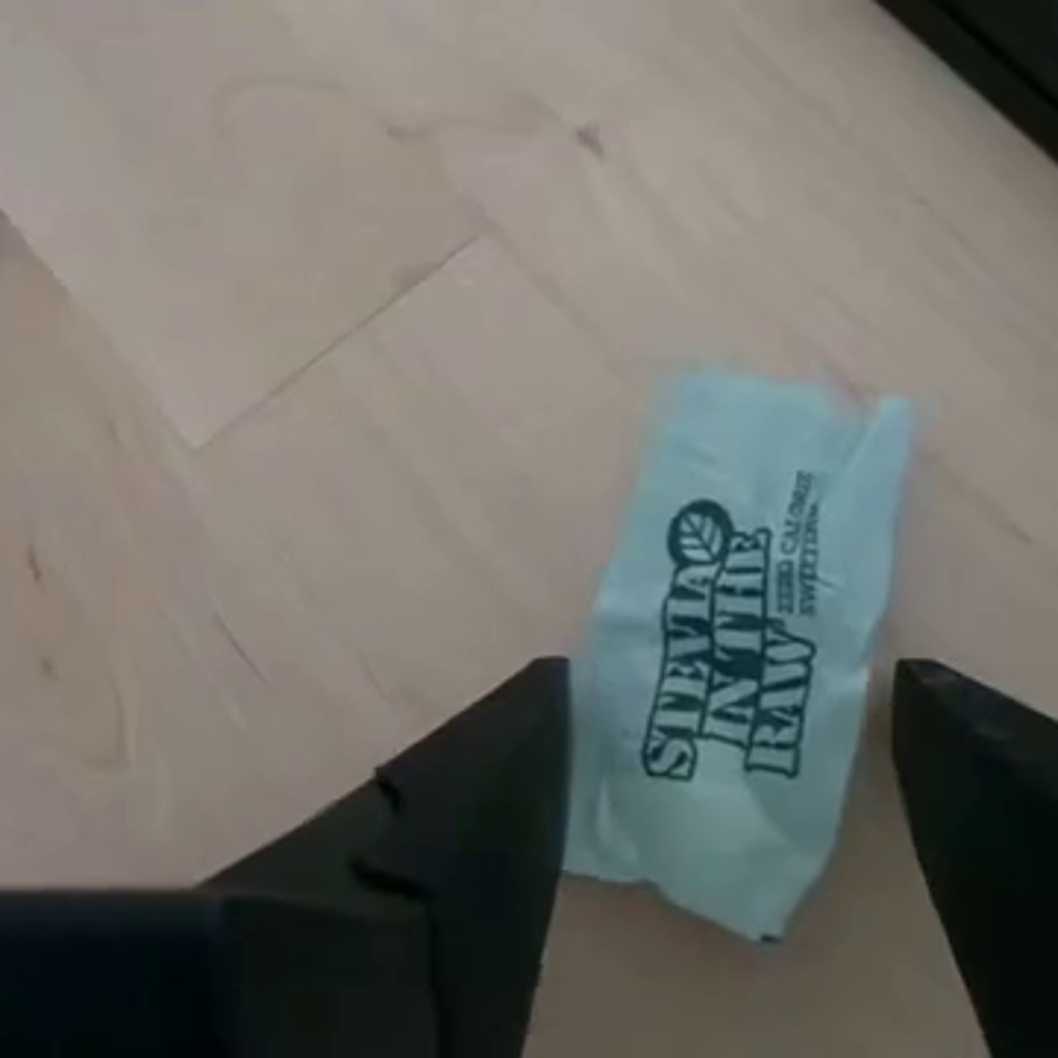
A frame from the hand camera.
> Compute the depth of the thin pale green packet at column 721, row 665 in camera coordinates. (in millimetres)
~102mm
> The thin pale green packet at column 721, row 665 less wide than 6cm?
Yes
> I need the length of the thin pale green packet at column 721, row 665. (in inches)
~2.3in
